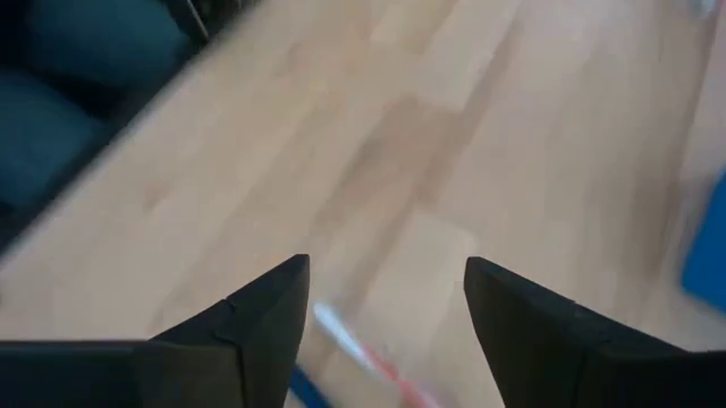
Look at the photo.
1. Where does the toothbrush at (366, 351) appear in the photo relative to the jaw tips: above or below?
below
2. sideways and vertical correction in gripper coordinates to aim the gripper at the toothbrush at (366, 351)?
7mm to the left, 81mm down
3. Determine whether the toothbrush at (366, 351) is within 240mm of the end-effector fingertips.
yep
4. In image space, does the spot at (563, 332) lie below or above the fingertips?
below
